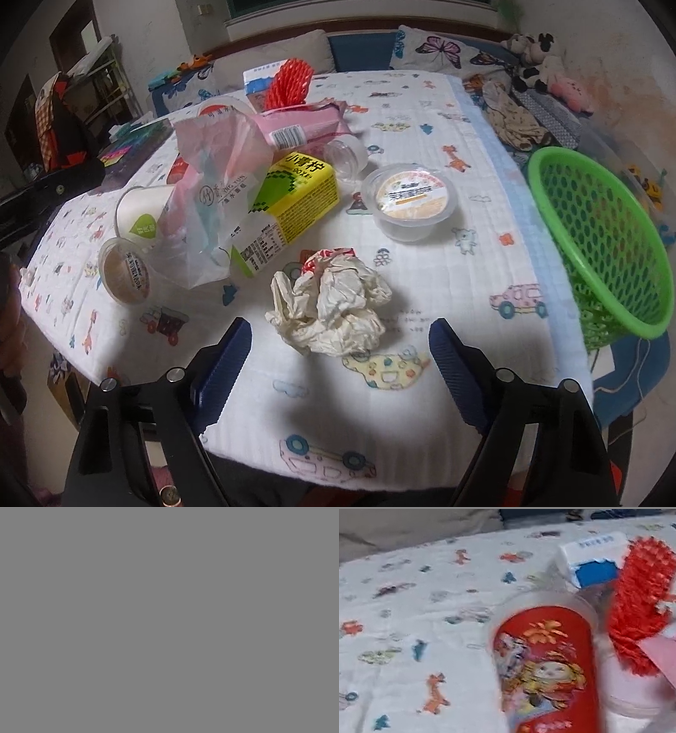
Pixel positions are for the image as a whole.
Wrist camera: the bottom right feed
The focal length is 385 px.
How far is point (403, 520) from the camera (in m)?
1.050
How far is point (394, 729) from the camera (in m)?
0.299
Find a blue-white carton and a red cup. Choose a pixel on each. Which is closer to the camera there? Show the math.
Blue-white carton: pixel (591, 561), depth ~ 29.9 cm
Red cup: pixel (548, 680), depth ~ 23.6 cm
Depths: 23.6 < 29.9
Answer: red cup
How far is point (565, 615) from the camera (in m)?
0.267
